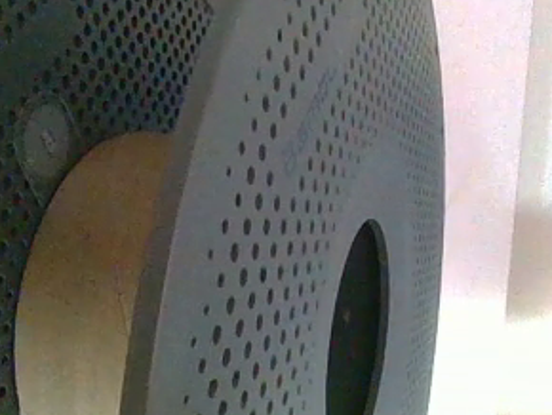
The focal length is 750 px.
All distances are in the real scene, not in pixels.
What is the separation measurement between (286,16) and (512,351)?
76.1 centimetres

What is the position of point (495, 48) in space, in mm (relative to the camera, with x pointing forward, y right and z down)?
(602, 173, -126)

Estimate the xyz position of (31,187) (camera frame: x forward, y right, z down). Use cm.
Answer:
(15.3, -5.1, -0.4)

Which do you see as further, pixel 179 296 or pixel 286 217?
pixel 286 217

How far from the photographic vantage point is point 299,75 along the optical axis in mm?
104

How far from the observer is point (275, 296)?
0.10 m

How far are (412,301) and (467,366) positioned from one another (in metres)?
0.46

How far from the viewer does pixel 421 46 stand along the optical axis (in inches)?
6.64

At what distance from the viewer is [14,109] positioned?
147 mm

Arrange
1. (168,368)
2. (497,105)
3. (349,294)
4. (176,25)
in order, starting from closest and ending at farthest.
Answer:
(168,368) < (349,294) < (176,25) < (497,105)

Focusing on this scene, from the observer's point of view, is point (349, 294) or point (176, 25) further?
point (176, 25)

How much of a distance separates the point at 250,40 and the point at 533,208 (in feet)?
2.47

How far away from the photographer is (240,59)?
0.09 metres

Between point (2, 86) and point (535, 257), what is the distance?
726 mm

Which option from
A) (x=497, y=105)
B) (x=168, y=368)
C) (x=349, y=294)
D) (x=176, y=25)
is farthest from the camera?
(x=497, y=105)

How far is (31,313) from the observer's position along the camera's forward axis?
15.5 cm

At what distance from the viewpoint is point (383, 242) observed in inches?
6.09

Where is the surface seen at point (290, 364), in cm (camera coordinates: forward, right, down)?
(10.8, 0.2, 2.2)

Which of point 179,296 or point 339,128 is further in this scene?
point 339,128

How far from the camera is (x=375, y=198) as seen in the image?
0.14 meters

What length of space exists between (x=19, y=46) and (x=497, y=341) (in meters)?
0.65

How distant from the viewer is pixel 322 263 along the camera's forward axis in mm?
117
